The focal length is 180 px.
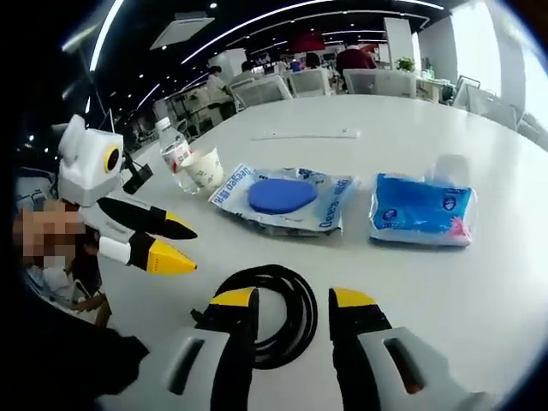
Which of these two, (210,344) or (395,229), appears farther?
(395,229)

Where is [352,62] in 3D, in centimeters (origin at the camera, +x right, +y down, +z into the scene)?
(84.0, -196.6, 171.2)

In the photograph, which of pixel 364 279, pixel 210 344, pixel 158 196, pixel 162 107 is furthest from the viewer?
pixel 162 107

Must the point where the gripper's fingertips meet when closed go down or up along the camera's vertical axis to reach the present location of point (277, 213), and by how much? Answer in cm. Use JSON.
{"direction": "up", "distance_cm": 4.9}

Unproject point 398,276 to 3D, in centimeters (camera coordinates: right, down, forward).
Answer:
(11.3, 6.9, 15.4)

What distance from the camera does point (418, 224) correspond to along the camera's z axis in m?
0.160

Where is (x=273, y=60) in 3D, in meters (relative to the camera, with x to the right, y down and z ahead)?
(-0.337, -3.177, 2.887)

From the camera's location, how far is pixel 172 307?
0.584 feet

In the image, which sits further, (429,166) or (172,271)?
(429,166)

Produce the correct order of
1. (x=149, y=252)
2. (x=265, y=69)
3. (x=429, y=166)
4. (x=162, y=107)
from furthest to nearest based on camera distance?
1. (x=162, y=107)
2. (x=265, y=69)
3. (x=429, y=166)
4. (x=149, y=252)

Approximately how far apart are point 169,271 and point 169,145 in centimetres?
26.6

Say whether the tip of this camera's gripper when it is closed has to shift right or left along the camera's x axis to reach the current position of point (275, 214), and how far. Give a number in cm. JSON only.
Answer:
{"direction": "left", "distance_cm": 3.1}

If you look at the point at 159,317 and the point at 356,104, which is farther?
the point at 356,104

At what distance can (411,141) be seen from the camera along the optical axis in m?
0.335

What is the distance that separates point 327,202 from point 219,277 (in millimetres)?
171

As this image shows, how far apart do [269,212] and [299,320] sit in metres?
0.150

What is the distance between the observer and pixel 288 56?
107.29 inches

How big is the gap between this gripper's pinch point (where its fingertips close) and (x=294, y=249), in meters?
0.084

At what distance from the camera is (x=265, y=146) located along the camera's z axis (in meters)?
0.456

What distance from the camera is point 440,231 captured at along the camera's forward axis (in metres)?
0.146

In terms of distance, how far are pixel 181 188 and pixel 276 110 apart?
0.594 m

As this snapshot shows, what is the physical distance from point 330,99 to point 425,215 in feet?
2.678

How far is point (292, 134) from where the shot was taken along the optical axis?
1.564 ft

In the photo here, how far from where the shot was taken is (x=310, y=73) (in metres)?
2.018

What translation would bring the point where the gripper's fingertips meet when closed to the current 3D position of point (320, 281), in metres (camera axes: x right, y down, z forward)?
(0.021, 0.019, 0.047)

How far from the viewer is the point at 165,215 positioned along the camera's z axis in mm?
176

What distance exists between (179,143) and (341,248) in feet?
1.122
